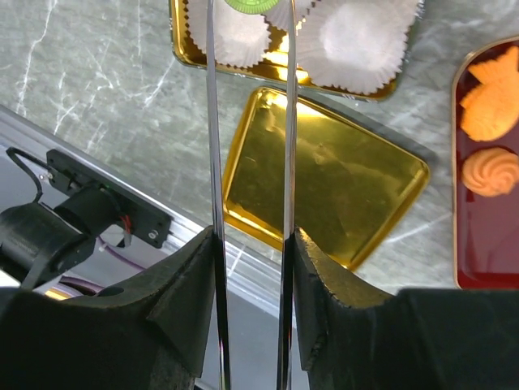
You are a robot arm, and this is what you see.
Along the camera's axes, how far is it from the gold tin seen at (271, 69) to the tray seen at (358, 182) in each of left/right, up/down and forward/back? Answer in cm.
8.5 centimeters to the right / 8.7 centimeters down / 5.8 centimeters forward
With the gold tin seen at (271, 69) as the goal, is the required motion of the round orange cookie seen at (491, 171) to the left or to the right in the image?
left
In the image, is the gold tin seen at (271, 69) up or down from the round orange cookie?
up
